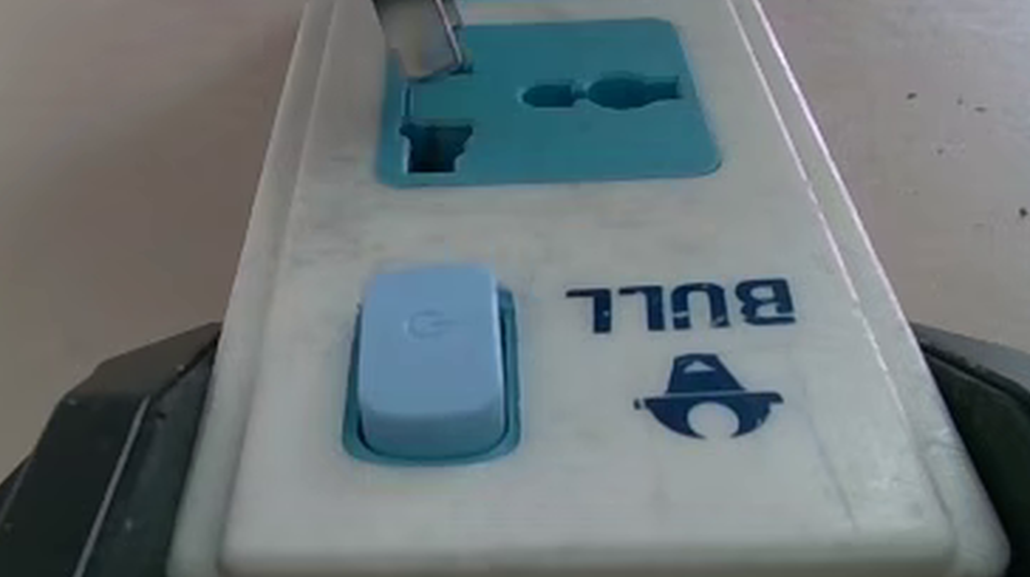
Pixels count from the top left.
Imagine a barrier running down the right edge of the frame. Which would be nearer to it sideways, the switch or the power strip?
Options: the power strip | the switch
the power strip

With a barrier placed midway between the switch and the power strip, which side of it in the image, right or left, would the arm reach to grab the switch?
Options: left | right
left

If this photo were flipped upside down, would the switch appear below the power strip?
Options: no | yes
yes

